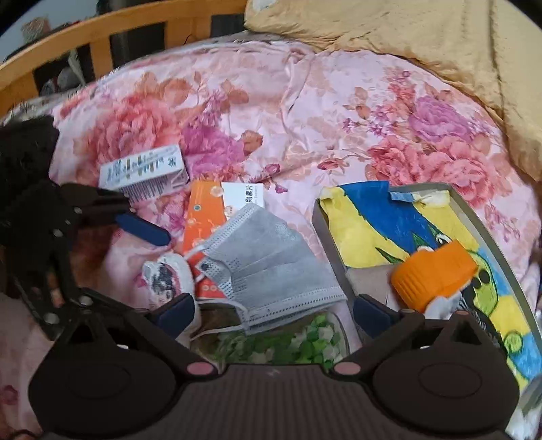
Relative to the camera, point column 184, row 154 sits at a depth of 315 mm.
The distance separating point column 215, row 58 and point column 388, row 343 is roughly 490 mm.
In the real scene, point column 355, row 235 and point column 433, row 274 are separated by 128 mm, point to point.
